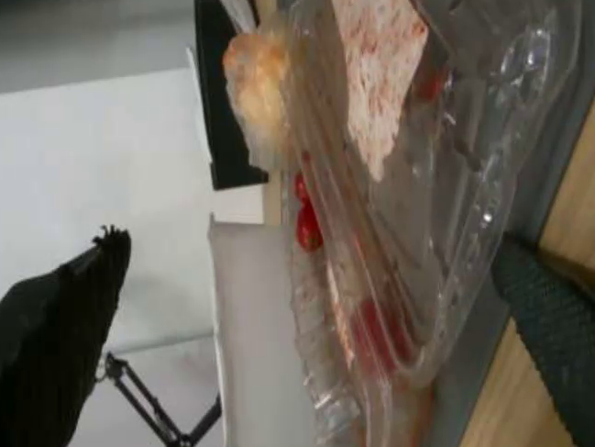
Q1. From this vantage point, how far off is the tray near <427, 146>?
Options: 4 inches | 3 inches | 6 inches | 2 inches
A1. 6 inches

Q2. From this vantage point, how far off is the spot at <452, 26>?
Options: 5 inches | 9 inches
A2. 5 inches

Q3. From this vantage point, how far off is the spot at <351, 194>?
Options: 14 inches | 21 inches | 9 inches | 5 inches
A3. 9 inches

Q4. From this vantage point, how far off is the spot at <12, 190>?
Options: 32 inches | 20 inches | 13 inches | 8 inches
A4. 32 inches

